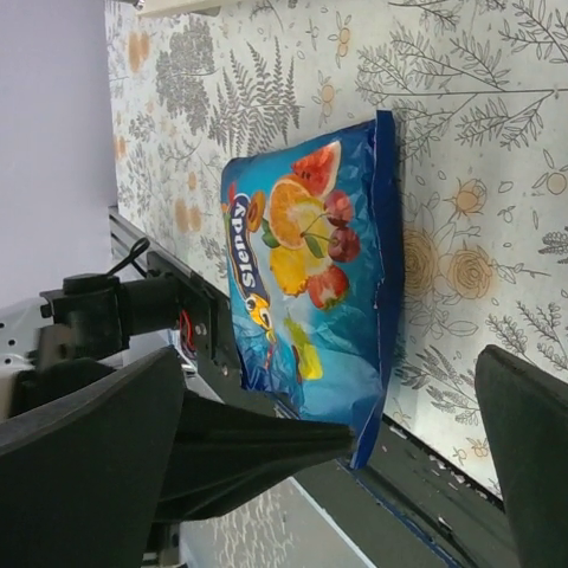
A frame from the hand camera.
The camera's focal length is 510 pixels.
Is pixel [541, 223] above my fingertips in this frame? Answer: Yes.
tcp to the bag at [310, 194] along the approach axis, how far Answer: Approx. 16.0 cm.
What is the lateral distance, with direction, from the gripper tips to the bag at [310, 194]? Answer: Best guess: 1.2 cm to the left.
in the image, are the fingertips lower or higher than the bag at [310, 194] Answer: In the image, the fingertips appear lower than the bag at [310, 194].
